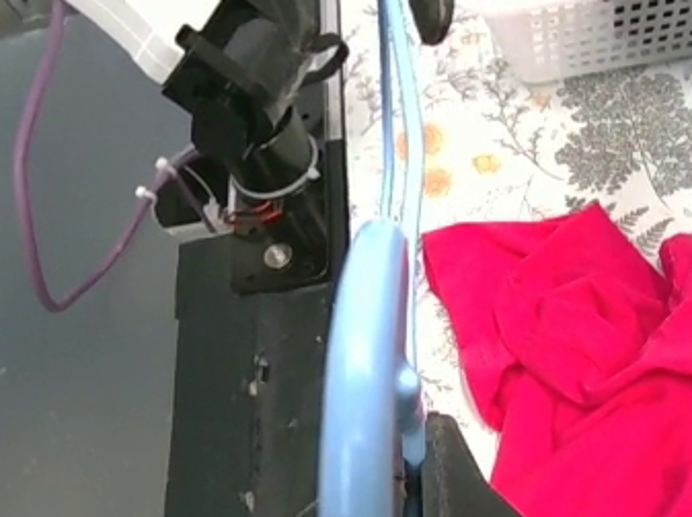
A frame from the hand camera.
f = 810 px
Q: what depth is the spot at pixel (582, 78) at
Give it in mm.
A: 587 mm.
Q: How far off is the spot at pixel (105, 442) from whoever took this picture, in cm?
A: 53.0 cm.
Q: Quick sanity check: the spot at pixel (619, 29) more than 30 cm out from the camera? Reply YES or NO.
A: YES.
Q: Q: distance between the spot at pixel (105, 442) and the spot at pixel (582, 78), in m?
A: 0.416 m.
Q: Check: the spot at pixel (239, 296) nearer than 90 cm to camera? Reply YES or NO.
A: YES.
